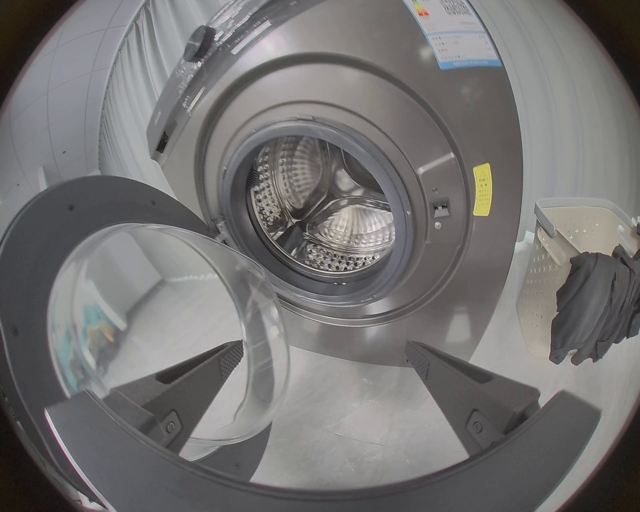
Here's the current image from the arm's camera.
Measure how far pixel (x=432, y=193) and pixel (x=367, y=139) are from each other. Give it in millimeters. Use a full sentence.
distance from pixel (x=432, y=193) to pixel (x=367, y=139) is roughly 90 millimeters

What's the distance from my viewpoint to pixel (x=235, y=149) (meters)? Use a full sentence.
Pixel (x=235, y=149) lies at roughly 0.216 meters from the camera.

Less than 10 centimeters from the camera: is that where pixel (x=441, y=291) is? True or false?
False.

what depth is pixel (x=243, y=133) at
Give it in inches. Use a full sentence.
The z-distance from the camera to pixel (x=243, y=133) is 7.8 inches.

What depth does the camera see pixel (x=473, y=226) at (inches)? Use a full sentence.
The distance from the camera to pixel (x=473, y=226) is 6.1 inches.

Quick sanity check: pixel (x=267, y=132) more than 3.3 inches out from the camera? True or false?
True.

